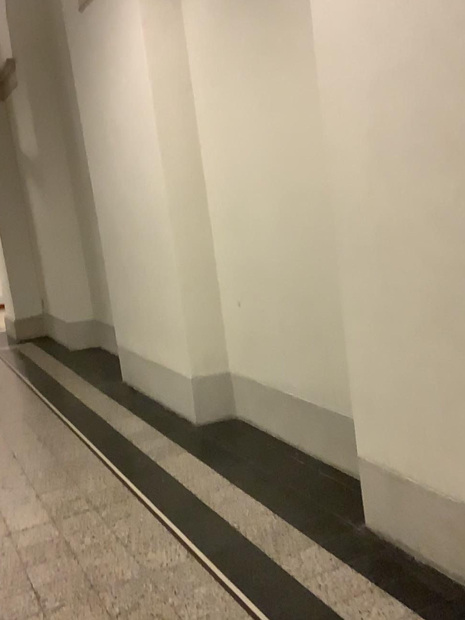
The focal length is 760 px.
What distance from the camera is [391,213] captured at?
2572mm

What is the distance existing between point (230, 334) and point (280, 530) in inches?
67.0

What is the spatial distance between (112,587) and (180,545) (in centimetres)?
37

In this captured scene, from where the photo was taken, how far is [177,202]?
460cm

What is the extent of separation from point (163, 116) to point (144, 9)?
60cm

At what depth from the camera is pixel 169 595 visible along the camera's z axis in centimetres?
274

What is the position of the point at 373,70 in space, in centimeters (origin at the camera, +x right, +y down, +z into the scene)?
(46, -79, 251)

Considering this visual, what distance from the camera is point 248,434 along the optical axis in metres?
4.47

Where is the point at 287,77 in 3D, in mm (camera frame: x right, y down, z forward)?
(254, -1068, 3503)

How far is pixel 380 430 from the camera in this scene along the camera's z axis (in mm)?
2875

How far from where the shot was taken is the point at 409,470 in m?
2.75

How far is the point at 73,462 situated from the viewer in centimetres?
433

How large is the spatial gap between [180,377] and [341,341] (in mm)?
1602

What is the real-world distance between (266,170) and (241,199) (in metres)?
0.36

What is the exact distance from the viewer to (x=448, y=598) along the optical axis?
2.48 m

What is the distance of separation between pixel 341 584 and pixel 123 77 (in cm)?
333

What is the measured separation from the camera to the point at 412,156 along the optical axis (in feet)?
7.91

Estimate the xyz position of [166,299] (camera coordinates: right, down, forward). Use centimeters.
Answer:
(-42, -7, 478)
